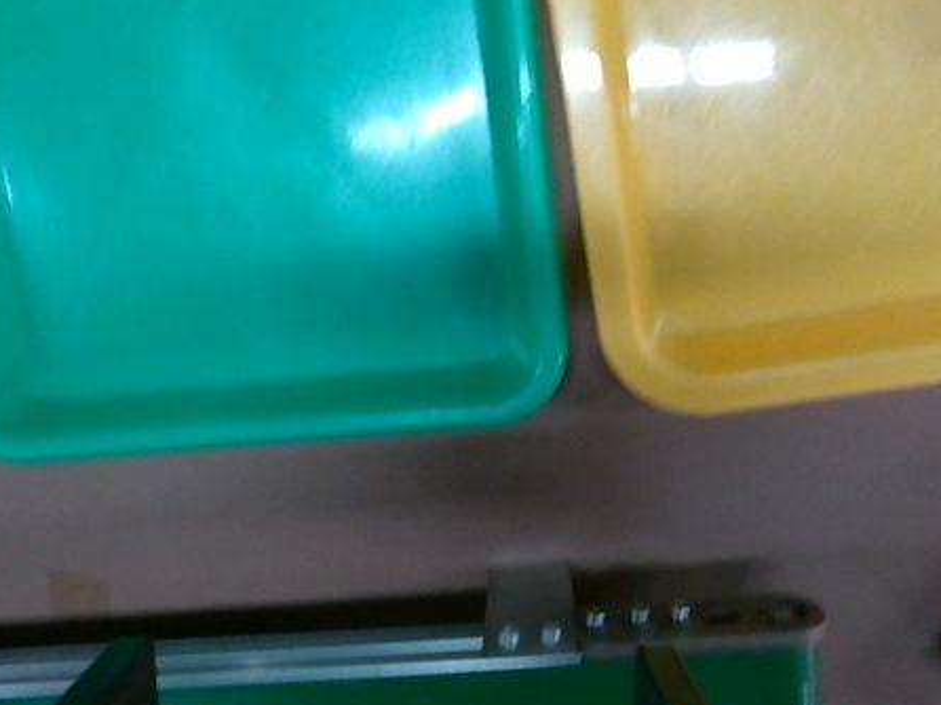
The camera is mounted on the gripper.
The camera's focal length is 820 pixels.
What's the distance between the gripper's fingertips and the yellow tray located at column 853, row 180? No need to be exact. Answer in a sentence. -> The yellow tray located at column 853, row 180 lies roughly 24 centimetres from the fingertips.
How far left or right should I steer the arm to line up with the green tray located at column 205, row 112? No need to be exact. Answer in a sentence. -> Taken left-right from the claw, the green tray located at column 205, row 112 is located 8 centimetres left.
Would the green tray located at column 205, row 112 remain out ahead of the end effector after it moves 9 centimetres forward? -> Yes.
